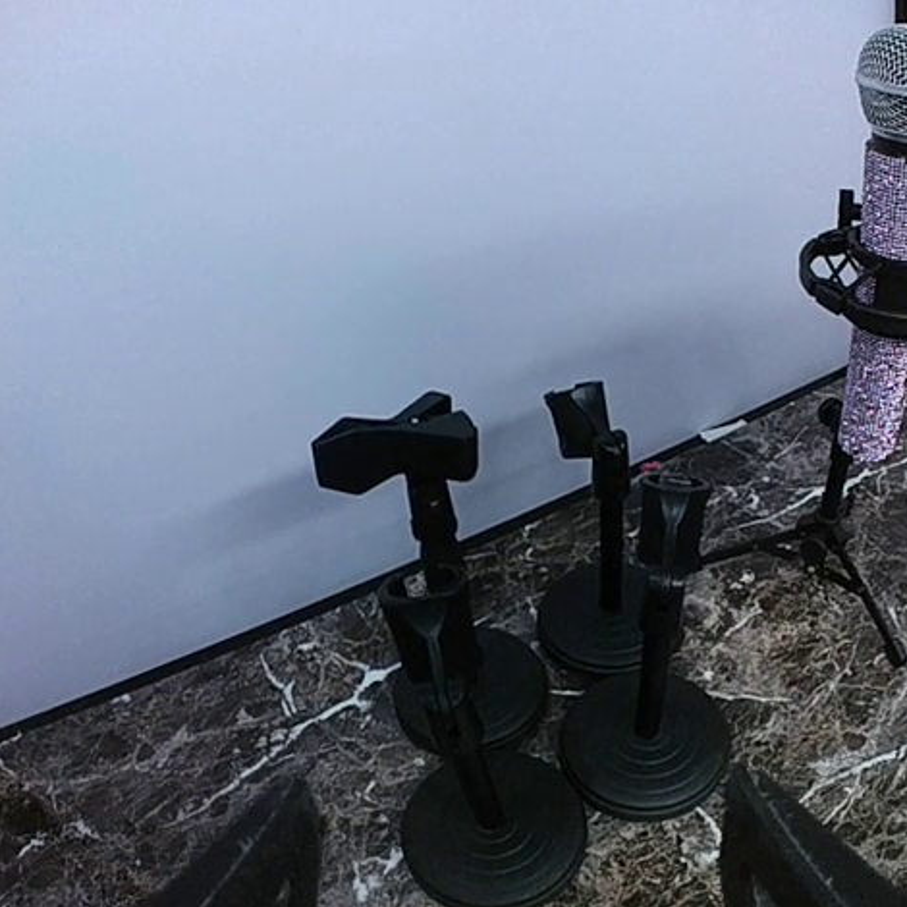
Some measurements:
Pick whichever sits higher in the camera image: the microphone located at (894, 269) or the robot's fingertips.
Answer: the microphone located at (894, 269)
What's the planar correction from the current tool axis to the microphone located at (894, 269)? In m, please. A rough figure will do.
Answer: 0.18 to the right, 0.06 up
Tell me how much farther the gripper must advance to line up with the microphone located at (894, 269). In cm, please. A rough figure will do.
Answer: 22
